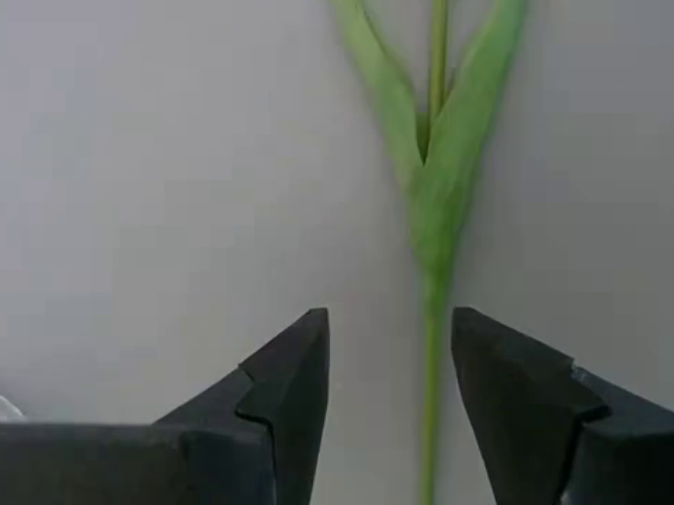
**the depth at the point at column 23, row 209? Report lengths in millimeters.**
163 millimeters

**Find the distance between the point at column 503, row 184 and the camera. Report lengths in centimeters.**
13.3 centimeters

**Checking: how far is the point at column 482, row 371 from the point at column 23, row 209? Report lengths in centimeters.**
16.3 centimeters

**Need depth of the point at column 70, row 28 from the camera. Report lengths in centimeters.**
15.2 centimeters

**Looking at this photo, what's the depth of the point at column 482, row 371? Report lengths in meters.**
0.087 meters

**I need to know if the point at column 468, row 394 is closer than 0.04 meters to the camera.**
Nope

